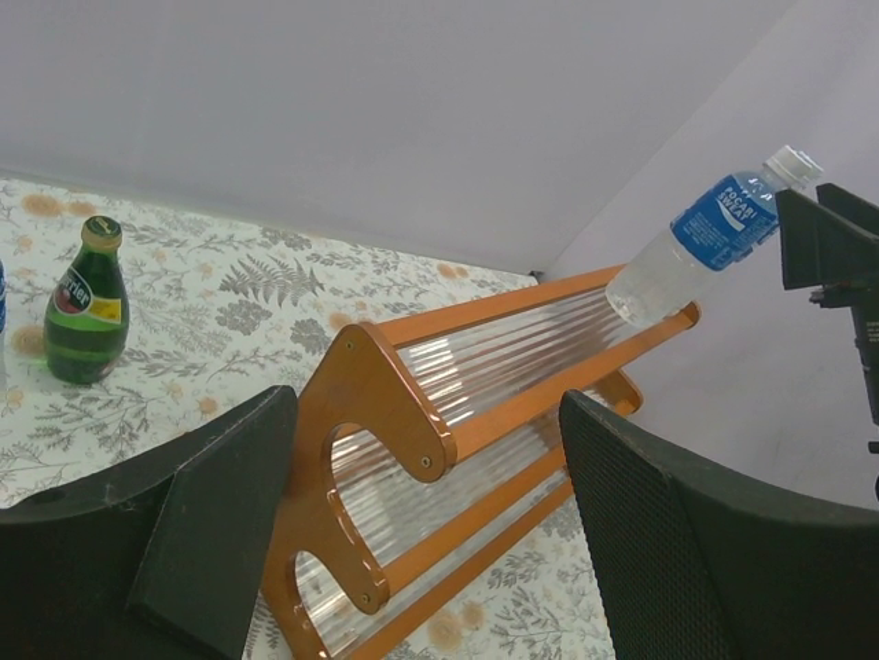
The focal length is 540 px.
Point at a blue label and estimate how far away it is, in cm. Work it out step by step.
Position in the image: (721, 227)
Opposite edges: (701, 198), (749, 253)
Apparent size = sqrt((749 - 701)^2 + (253 - 198)^2) = 73 px
True size ≈ 6.8 cm
Depth = focal length * true size / apparent size = 540 * 6.8 / 73 = 50.3 cm
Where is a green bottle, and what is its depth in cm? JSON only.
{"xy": [87, 312], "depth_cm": 45.9}
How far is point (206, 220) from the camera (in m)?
0.759
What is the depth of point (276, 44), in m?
0.652
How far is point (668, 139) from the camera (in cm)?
98.9
